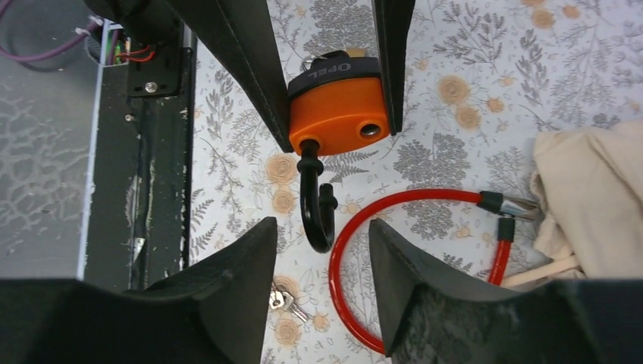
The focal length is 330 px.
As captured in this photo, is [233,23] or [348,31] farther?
[348,31]

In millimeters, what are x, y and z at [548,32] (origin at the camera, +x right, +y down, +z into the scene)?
(293, -200, 424)

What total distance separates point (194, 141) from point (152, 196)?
85 millimetres

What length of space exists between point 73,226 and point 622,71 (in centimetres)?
71.1

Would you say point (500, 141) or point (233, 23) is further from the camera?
point (500, 141)

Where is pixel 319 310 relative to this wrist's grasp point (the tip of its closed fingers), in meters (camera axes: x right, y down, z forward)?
(-0.005, 0.121, 0.217)

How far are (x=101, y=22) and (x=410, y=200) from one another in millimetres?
496

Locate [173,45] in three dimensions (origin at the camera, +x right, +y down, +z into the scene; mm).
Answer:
(-205, -191, 441)

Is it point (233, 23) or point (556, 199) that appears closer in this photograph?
point (233, 23)

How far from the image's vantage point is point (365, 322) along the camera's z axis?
0.361 m

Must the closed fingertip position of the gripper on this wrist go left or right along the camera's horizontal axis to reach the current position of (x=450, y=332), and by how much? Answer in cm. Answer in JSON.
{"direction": "right", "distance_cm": 2.2}

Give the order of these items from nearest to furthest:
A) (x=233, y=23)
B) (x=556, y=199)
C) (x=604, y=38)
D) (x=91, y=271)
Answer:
1. (x=233, y=23)
2. (x=556, y=199)
3. (x=91, y=271)
4. (x=604, y=38)

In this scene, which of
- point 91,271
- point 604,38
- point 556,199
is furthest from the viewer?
point 604,38

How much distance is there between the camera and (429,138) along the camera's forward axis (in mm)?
402

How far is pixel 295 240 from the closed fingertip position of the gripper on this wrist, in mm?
242

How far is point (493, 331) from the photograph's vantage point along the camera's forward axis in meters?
0.046

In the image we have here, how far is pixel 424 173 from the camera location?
39.3 cm

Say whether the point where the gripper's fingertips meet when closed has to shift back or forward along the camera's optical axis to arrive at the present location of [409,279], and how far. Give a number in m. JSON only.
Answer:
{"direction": "back", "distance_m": 0.069}

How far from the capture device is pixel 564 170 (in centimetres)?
32.4

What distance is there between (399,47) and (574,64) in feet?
1.430

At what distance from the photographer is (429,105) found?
1.351ft

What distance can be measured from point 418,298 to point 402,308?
16mm

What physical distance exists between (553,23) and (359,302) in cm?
43.8

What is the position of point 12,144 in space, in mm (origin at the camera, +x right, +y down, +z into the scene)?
(-413, -55, 429)

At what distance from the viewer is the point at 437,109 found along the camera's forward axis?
0.410 m

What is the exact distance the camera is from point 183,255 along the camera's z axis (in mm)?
389

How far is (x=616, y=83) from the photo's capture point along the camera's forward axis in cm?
40.4
